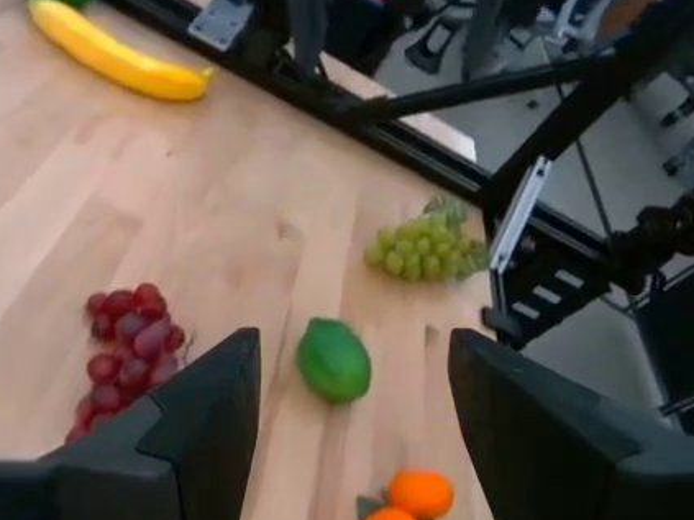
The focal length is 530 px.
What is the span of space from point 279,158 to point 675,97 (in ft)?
17.447

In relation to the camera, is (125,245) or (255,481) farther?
(125,245)

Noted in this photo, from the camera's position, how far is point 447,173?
71.6 cm

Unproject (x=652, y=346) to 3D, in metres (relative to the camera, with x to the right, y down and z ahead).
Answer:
(1.315, 0.378, 2.395)

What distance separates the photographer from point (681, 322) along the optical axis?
231.9 centimetres

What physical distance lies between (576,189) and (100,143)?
10.346 ft

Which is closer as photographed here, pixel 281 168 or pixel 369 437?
pixel 369 437

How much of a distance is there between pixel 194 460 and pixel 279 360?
360mm

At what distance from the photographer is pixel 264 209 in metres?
0.515

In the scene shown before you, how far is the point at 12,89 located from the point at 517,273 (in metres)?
0.670

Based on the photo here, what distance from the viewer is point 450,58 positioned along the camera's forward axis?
355.0cm

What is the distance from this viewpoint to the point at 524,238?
0.763 meters

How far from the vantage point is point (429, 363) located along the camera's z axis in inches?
19.83

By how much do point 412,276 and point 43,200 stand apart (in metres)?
0.344

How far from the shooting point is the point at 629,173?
3861 millimetres

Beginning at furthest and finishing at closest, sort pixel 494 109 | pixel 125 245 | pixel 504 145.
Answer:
pixel 494 109 > pixel 504 145 > pixel 125 245

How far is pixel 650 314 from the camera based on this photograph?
2.470m

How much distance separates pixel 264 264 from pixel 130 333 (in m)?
0.168

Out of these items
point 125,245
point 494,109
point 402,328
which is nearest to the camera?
point 125,245

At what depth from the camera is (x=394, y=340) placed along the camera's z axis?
1.636 ft

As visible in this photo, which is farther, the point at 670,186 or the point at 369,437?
the point at 670,186

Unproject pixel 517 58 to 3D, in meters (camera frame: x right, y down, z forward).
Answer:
(1.220, -1.455, 3.937)

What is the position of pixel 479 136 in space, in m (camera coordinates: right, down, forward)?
(0.718, -0.671, 2.972)
